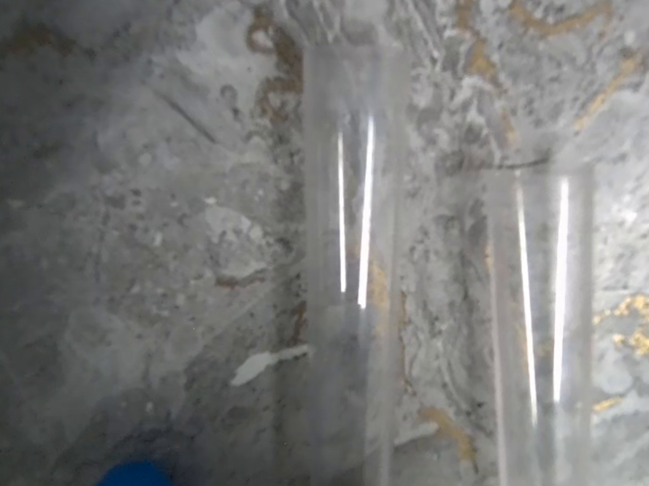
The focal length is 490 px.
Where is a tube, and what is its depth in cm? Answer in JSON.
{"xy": [538, 201], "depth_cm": 7.9}
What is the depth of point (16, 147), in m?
0.08
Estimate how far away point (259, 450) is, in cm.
9.0
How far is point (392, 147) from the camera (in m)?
0.08
